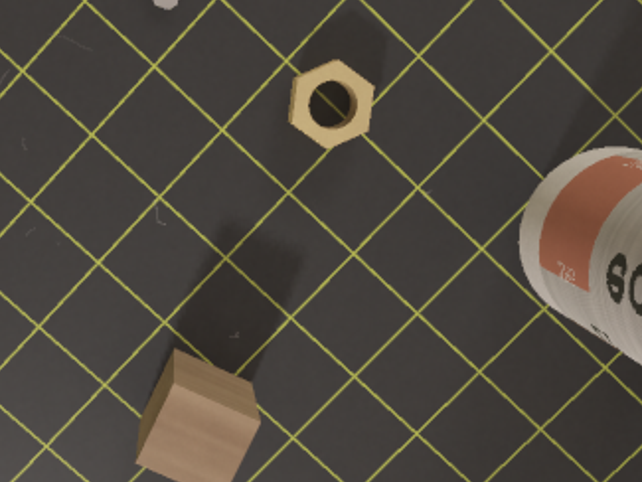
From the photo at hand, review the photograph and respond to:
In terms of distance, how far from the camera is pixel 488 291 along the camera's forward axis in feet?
0.90

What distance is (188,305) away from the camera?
0.26 meters

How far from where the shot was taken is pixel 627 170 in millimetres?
240

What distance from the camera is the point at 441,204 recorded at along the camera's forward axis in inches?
10.61

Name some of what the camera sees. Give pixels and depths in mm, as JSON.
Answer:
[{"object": "block", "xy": [198, 425], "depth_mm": 239}, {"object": "nut", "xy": [354, 117], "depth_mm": 252}]

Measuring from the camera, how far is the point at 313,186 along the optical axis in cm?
26.4

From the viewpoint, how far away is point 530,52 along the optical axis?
0.27m
